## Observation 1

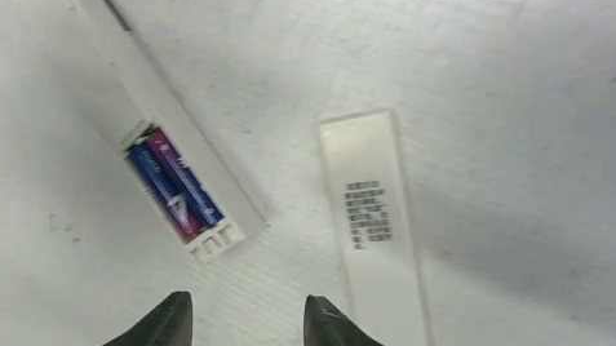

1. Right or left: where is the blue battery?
Left.
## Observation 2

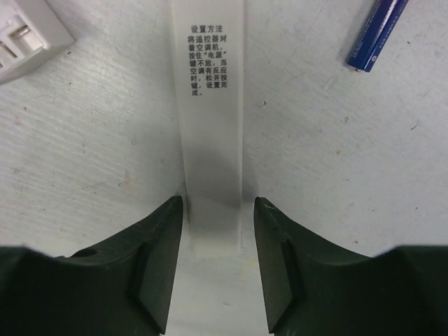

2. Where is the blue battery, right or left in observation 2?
Right.
